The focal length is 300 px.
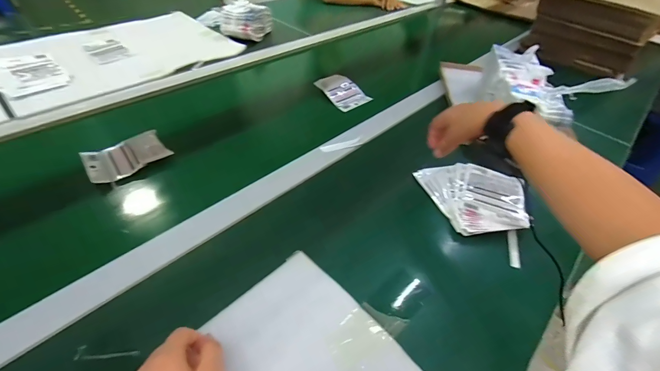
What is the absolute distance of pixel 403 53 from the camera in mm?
1552

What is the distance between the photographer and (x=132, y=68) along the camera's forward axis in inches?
30.58

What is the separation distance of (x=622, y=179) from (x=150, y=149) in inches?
26.21

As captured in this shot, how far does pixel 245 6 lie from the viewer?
91.8 cm

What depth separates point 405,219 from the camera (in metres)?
0.663

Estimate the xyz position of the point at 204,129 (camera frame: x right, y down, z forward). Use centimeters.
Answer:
(-29.5, -13.2, 70.4)

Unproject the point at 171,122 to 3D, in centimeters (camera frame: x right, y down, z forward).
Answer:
(-35.5, -14.3, 67.1)

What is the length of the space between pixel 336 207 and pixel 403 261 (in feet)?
0.636

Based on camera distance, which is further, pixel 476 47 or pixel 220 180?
pixel 476 47

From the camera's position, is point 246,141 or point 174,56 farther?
point 174,56

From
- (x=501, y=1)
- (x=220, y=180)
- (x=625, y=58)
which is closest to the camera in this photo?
(x=220, y=180)

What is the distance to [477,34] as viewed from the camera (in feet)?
5.090

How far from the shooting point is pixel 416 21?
1455 mm

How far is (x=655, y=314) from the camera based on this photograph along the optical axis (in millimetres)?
209

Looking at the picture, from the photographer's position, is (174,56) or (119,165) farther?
(174,56)

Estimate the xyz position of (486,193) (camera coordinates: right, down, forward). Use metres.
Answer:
(0.278, 0.013, 0.530)

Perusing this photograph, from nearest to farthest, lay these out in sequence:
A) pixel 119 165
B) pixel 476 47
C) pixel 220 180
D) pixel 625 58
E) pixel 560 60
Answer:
1. pixel 119 165
2. pixel 220 180
3. pixel 625 58
4. pixel 560 60
5. pixel 476 47

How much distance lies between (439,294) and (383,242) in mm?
156

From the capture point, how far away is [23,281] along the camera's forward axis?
1.300ft

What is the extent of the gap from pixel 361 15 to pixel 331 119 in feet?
3.020

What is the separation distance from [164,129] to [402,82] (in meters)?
1.258

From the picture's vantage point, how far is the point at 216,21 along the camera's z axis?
39.65 inches
